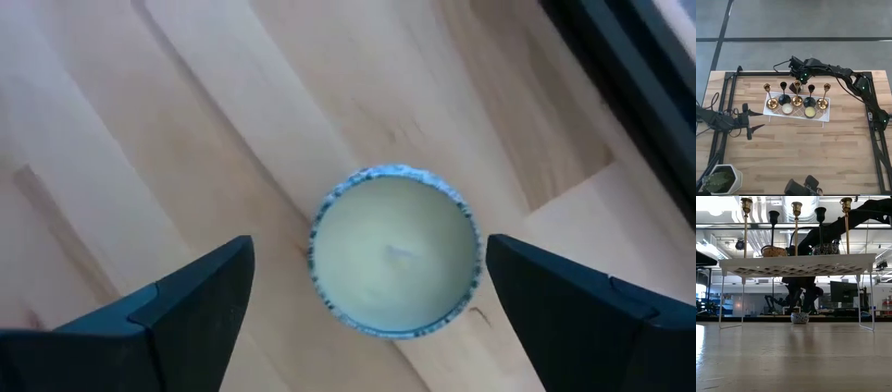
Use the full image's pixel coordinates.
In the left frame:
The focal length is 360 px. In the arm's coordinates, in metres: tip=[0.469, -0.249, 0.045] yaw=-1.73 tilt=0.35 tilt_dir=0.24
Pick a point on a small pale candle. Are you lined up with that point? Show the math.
Small pale candle: pixel (393, 250)
Spot straight below the gripper: (382, 246)
Offset right in the picture ≈ 0.004 m
Offset up in the picture ≈ -0.001 m
Picture right, in the arm's axes = (cos(yaw), sin(yaw)) = (cos(-1.73), sin(-1.73)) = (-0.159, -0.987)
Picture up, in the arm's axes = (-sin(yaw), cos(yaw)) = (0.987, -0.159)
Move = offset right × picture right + offset up × picture up = 0.004 × (-0.159, -0.987) + (-0.001) × (0.987, -0.159) = (-0.002, -0.004) m
Target = tip + move = (0.469, -0.249) + (-0.002, -0.004) = (0.467, -0.253) m
Distance to move = √((-0.002)² + (-0.004)²) = 0.004 m
Lined up (within 0.02 m)? 0.004 < 0.02, so yes
